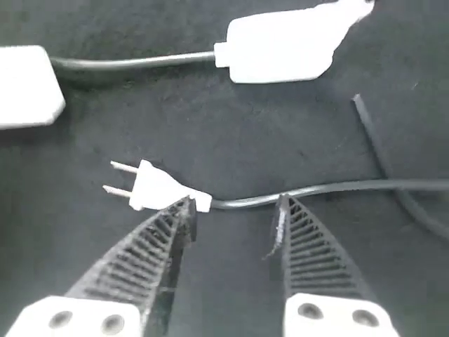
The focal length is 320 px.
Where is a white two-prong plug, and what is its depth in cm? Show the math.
Location: (156, 189)
Opposite edges: (148, 208), (167, 172)
Size in the image = √((167 − 148)² + (208 − 172)²) = 41 px
Real size ≈ 2.1 cm
Depth = focal length × real size / size in the image = 320 × 2.1 / 41 = 16.4 cm
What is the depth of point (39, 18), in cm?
17.1
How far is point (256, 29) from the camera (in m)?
0.154
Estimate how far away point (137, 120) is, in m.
0.171
